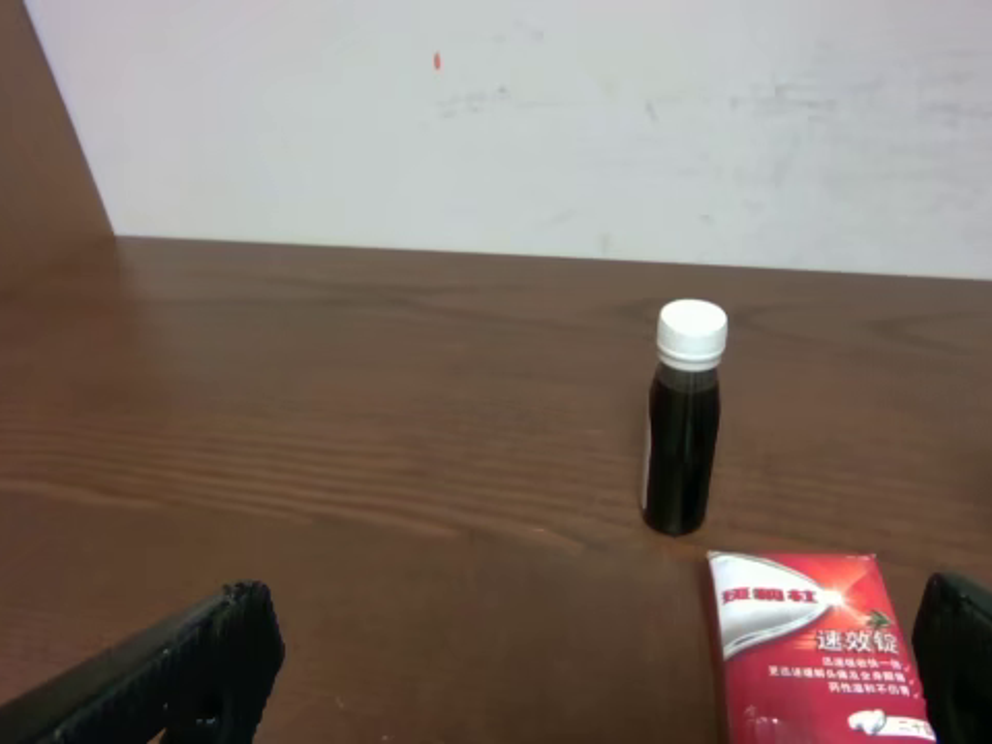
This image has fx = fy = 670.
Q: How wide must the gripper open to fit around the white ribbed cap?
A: That'd be about 29 mm.
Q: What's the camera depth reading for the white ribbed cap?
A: The white ribbed cap sits about 288 mm away.
